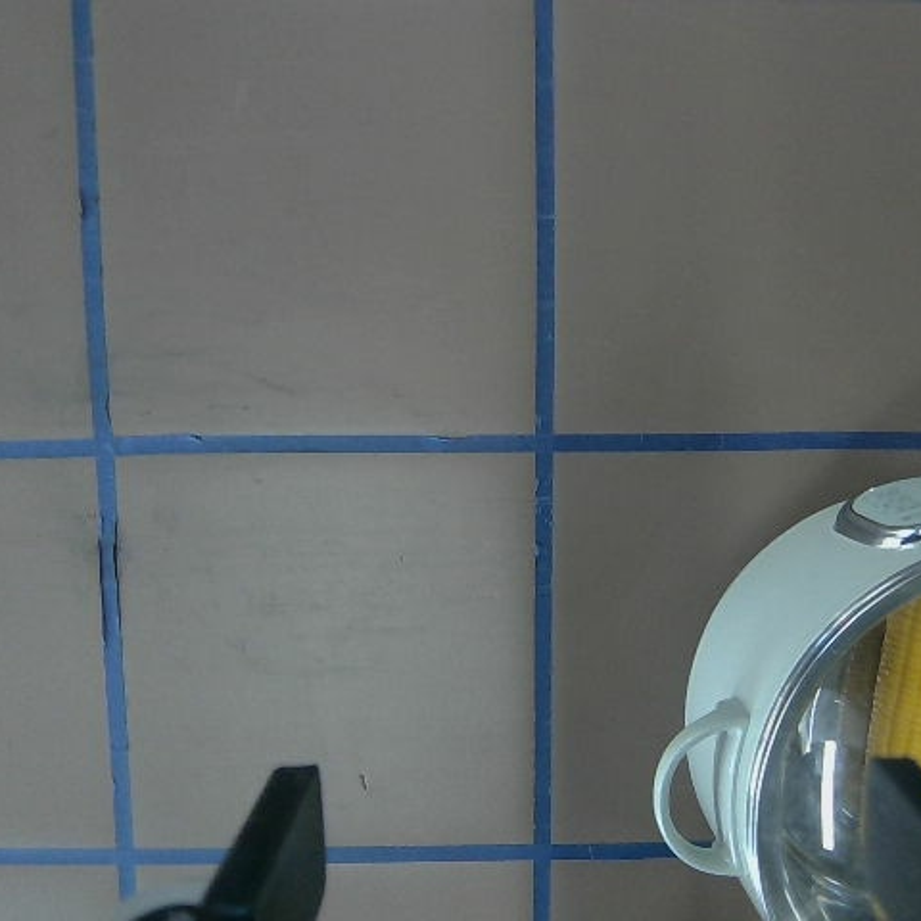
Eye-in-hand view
> In this picture, the pot at (x=753, y=655) is left of the gripper or right?
right
> Would moving the gripper 20 centimeters in its pointing direction leave it still before the pot at (x=753, y=655)? Answer yes or no.
yes
